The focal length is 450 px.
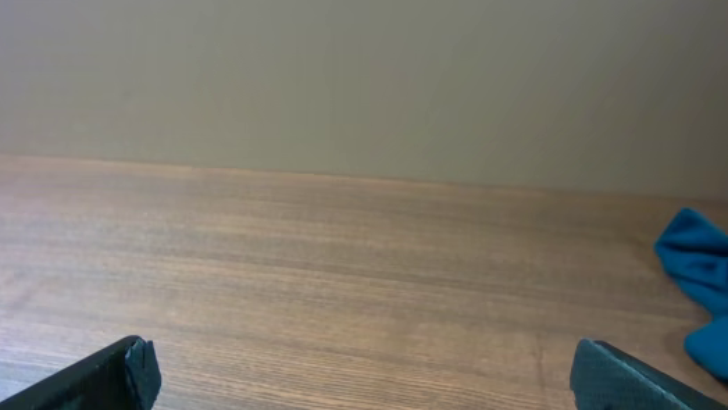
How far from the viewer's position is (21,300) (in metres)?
0.401

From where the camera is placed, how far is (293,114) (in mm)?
613

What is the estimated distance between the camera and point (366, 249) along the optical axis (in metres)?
0.477

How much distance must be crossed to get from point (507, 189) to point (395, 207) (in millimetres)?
162

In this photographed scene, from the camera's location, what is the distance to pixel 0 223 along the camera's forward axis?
526 mm

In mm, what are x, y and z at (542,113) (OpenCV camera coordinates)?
(224, -115, 561)

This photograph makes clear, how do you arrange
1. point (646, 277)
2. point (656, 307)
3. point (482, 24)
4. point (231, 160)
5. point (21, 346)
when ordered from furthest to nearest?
point (231, 160) > point (482, 24) > point (646, 277) > point (656, 307) > point (21, 346)

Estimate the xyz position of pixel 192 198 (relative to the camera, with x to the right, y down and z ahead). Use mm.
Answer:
(-221, -9, 581)

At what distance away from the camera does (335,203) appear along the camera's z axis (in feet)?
1.866

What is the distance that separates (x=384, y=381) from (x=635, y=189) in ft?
1.502

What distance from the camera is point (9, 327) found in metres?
0.371

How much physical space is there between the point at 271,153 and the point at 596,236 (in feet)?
1.417

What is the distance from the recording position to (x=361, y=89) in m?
0.583

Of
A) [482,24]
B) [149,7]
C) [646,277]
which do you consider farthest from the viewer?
[149,7]

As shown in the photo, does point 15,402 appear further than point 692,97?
No

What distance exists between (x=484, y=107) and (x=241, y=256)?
13.62 inches

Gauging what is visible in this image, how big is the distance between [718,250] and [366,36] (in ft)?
1.412

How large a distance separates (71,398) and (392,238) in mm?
431

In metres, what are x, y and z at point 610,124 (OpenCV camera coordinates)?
(0.307, -0.100, 0.554)

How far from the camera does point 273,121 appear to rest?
623 millimetres

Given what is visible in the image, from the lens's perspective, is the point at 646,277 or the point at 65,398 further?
the point at 646,277

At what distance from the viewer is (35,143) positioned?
70.4cm

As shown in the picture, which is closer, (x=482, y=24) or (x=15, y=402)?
(x=15, y=402)
